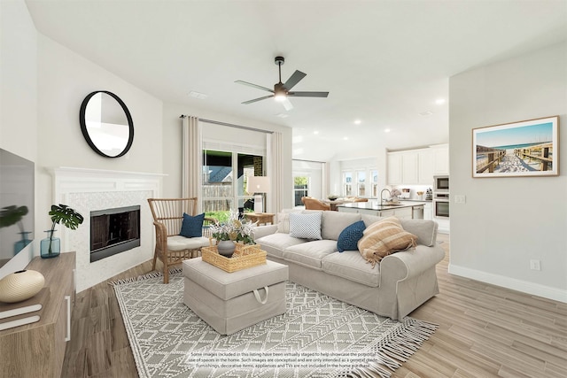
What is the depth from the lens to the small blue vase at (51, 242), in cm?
238.7
